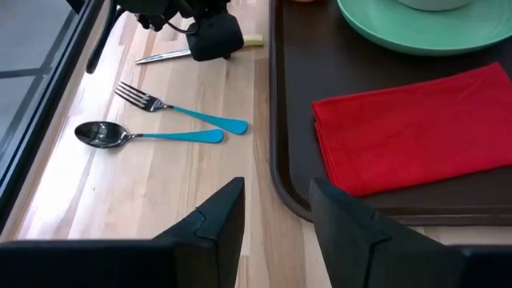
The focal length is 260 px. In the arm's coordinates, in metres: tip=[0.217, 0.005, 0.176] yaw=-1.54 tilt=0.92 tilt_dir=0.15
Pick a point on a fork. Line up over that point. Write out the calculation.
Fork: pixel (146, 102)
Going straight down, the gripper lands at: (297, 258)
Offset right in the picture ≈ -0.200 m
Offset up in the picture ≈ 0.212 m
Picture right, in the arm's axes = (cos(yaw), sin(yaw)) = (cos(-1.54), sin(-1.54)) = (0.031, -1.000)
Picture up, in the arm's axes = (-sin(yaw), cos(yaw)) = (1.000, 0.031)
Move = offset right * picture right + offset up * picture up = -0.200 * (0.031, -1.000) + 0.212 * (1.000, 0.031) = (0.206, 0.207) m
New position = tip + move = (0.217, 0.005) + (0.206, 0.207) = (0.423, 0.212) m
Distance to move = sqrt(0.206^2 + 0.207^2) = 0.292 m
Lined up before the move (within 0.02 m)? 0.292 >= 0.02, so no
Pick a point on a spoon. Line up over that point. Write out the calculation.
Spoon: pixel (102, 134)
Going straight down, the gripper lands at: (297, 258)
Offset right in the picture ≈ -0.243 m
Offset up in the picture ≈ 0.154 m
Picture right, in the arm's axes = (cos(yaw), sin(yaw)) = (cos(-1.54), sin(-1.54)) = (0.031, -1.000)
Picture up, in the arm's axes = (-sin(yaw), cos(yaw)) = (1.000, 0.031)
Move = offset right * picture right + offset up * picture up = -0.243 * (0.031, -1.000) + 0.154 * (1.000, 0.031) = (0.146, 0.248) m
New position = tip + move = (0.217, 0.005) + (0.146, 0.248) = (0.363, 0.253) m
Distance to move = sqrt(0.146^2 + 0.248^2) = 0.288 m
Lined up before the move (within 0.02 m)? 0.288 >= 0.02, so no
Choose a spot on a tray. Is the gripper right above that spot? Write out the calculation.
Tray: pixel (328, 64)
Going straight down, the gripper lands at: (297, 258)
Offset right in the picture ≈ 0.065 m
Offset up in the picture ≈ 0.246 m
Picture right, in the arm's axes = (cos(yaw), sin(yaw)) = (cos(-1.54), sin(-1.54)) = (0.031, -1.000)
Picture up, in the arm's axes = (-sin(yaw), cos(yaw)) = (1.000, 0.031)
Move = offset right * picture right + offset up * picture up = 0.065 * (0.031, -1.000) + 0.246 * (1.000, 0.031) = (0.248, -0.057) m
New position = tip + move = (0.217, 0.005) + (0.248, -0.057) = (0.465, -0.052) m
Distance to move = sqrt(0.248^2 + (-0.057)^2) = 0.254 m
Lined up (within 0.02 m)? 0.254 >= 0.02, so no
